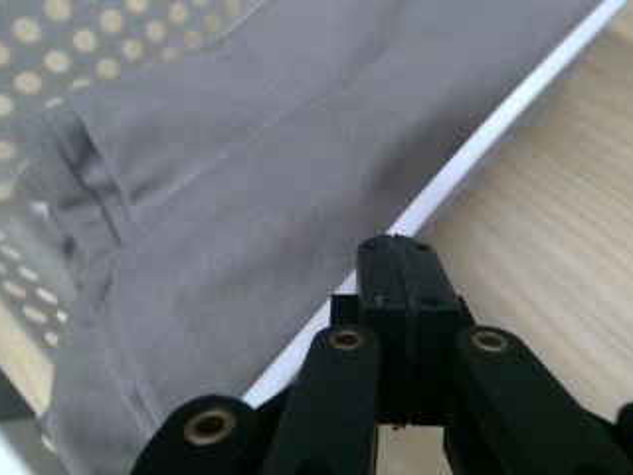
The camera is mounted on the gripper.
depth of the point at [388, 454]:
16 cm
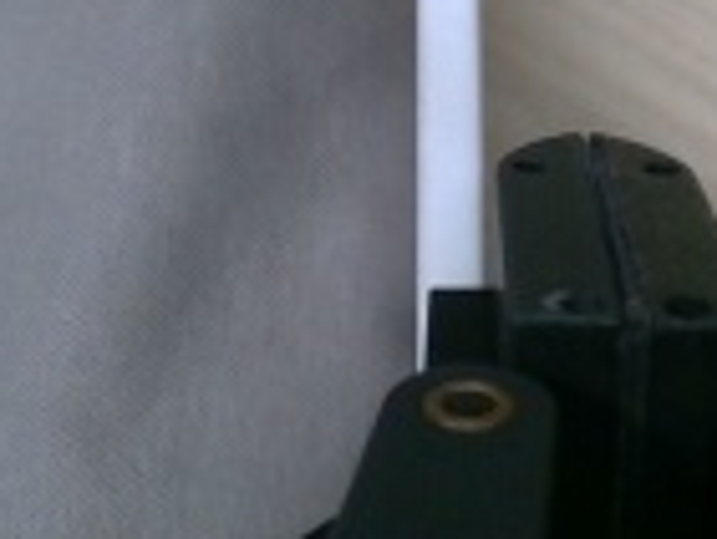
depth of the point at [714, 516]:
8 cm
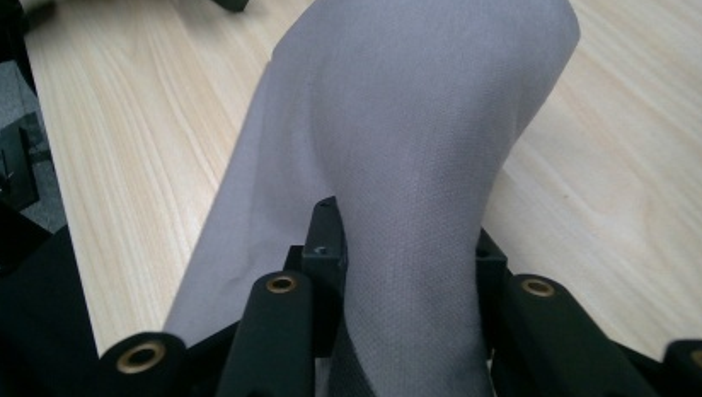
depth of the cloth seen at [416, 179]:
8 cm
